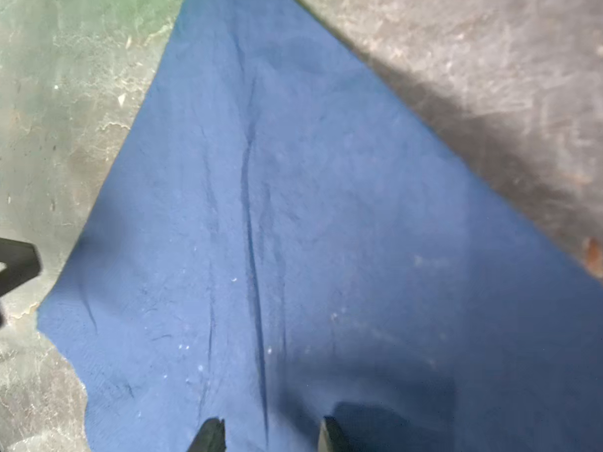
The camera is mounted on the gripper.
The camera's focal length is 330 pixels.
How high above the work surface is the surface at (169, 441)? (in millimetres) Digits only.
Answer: 0
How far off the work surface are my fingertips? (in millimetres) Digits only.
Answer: 16
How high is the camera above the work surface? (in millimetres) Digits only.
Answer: 90
